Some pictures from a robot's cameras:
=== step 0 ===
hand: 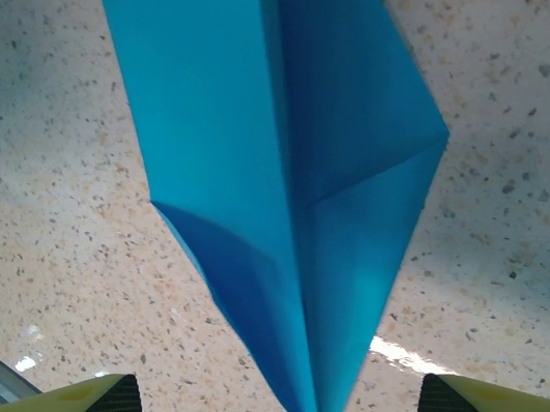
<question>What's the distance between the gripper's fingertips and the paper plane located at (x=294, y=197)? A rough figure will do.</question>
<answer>Approximately 72 millimetres.</answer>
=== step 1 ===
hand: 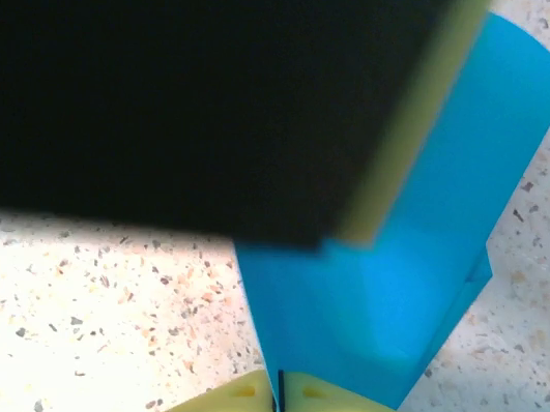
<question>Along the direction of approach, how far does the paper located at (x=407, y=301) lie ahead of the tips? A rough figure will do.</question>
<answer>Approximately 30 millimetres.</answer>
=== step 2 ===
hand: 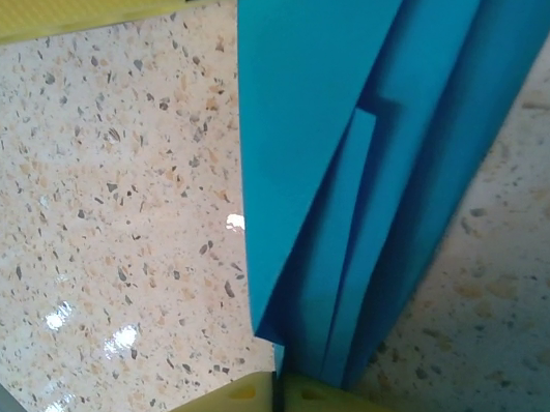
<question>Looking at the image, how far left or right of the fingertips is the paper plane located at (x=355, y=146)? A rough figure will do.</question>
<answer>Right by 13 millimetres.</answer>
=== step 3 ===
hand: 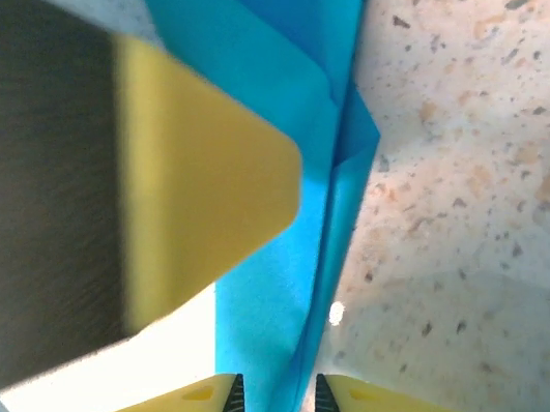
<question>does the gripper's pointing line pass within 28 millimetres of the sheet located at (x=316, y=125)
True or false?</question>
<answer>False.</answer>
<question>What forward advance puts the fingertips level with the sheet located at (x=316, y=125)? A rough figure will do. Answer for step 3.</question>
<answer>Approximately 27 millimetres.</answer>
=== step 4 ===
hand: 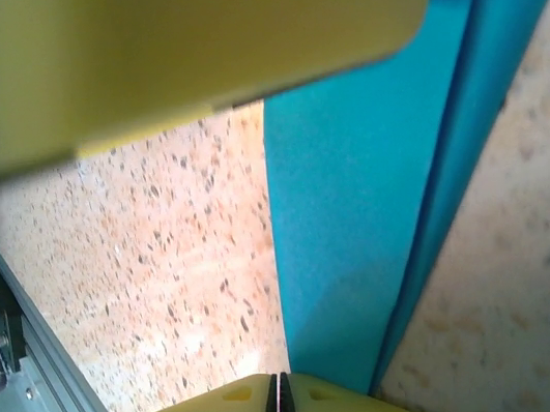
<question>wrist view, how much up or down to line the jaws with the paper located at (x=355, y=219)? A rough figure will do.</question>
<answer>Up by 44 millimetres.</answer>
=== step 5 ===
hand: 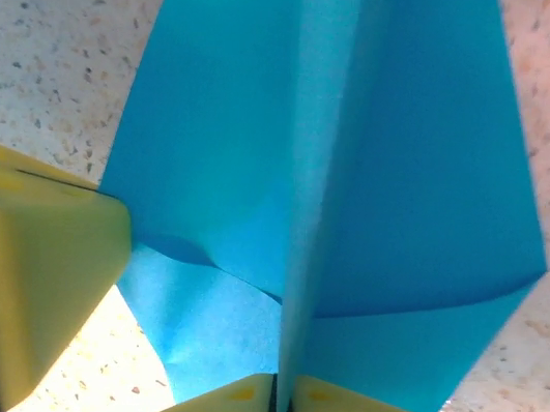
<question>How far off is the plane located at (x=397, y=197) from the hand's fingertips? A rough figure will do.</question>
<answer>Approximately 52 millimetres.</answer>
